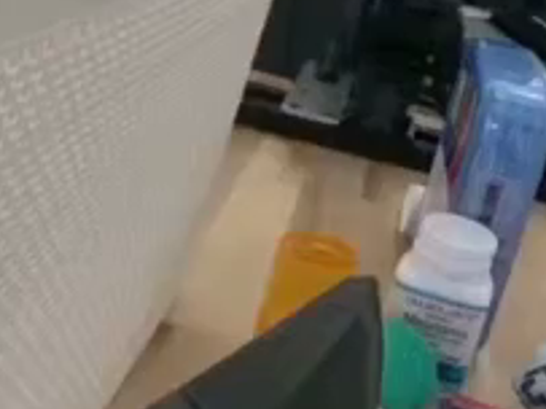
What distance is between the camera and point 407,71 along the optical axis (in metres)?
0.678

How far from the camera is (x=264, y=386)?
78mm

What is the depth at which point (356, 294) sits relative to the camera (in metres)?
0.101

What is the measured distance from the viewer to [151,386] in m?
0.347

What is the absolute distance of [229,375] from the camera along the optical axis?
8.1 cm

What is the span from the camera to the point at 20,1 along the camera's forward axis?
0.503 ft

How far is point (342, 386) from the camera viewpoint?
0.087 metres
